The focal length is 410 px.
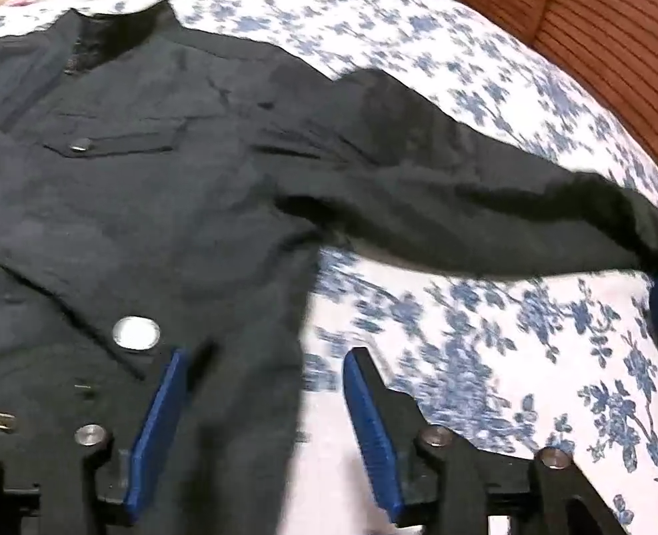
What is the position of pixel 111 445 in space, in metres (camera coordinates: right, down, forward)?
(-0.039, 0.034, 0.065)

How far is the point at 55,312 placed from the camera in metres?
0.146

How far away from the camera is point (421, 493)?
0.066 m

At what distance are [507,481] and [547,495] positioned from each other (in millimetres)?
10

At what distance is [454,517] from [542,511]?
0.061 feet

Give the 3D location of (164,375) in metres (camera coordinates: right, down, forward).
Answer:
(-0.038, 0.026, 0.090)

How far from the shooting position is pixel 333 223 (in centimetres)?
20.9

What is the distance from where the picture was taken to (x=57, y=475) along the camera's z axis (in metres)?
0.053

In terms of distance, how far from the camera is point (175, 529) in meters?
0.109

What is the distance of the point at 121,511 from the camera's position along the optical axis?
0.054 m

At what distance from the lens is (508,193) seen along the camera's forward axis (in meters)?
0.221

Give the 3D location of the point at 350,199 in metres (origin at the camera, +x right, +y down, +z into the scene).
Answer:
(0.011, -0.033, 0.200)

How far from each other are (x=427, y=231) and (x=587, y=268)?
124 millimetres

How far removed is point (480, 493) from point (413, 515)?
0.50 inches

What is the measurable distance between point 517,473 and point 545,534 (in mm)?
19

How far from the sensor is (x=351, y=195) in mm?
201

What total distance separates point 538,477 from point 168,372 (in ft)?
0.281

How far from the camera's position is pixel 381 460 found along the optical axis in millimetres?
77
